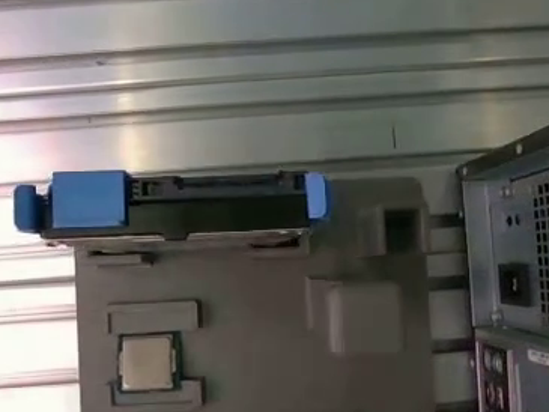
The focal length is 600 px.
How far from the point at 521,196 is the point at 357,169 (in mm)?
99

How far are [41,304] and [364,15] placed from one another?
277 millimetres

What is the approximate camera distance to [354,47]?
0.393m

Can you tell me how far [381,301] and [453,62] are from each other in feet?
0.731

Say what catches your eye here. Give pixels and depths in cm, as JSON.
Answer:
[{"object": "disk", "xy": [170, 209], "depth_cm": 22.1}, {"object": "square chip", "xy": [149, 361], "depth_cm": 34.7}, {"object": "grey holder plate", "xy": [260, 358], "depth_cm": 36.0}]

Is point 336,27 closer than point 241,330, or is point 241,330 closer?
point 241,330

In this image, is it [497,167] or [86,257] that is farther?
[86,257]

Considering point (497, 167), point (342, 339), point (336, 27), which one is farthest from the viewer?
point (336, 27)

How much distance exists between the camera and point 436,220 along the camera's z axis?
38.5 centimetres

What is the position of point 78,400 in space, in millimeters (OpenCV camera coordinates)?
(-121, 121, 358)

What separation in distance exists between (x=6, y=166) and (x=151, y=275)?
4.58 inches

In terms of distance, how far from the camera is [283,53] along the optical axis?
1.277 feet

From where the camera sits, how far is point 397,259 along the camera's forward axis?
1.226 ft

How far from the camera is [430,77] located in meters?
0.394

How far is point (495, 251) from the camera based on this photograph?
0.367 meters

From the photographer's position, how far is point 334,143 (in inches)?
15.18

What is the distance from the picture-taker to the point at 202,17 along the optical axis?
15.28 inches

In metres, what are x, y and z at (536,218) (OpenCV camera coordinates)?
(0.138, 0.007, 0.319)
